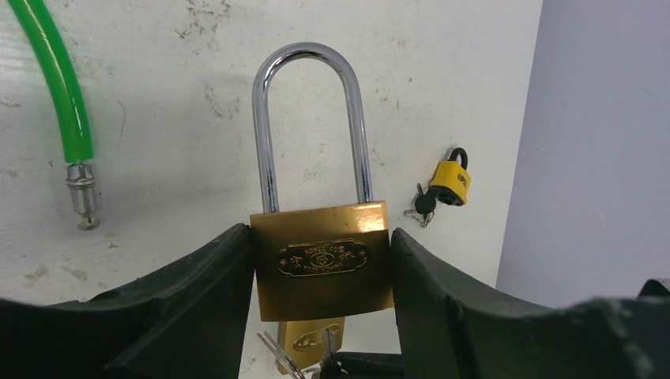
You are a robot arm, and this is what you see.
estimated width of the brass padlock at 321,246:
4.8 centimetres
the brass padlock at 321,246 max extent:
11.3 centimetres
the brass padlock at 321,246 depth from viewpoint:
13.5 centimetres
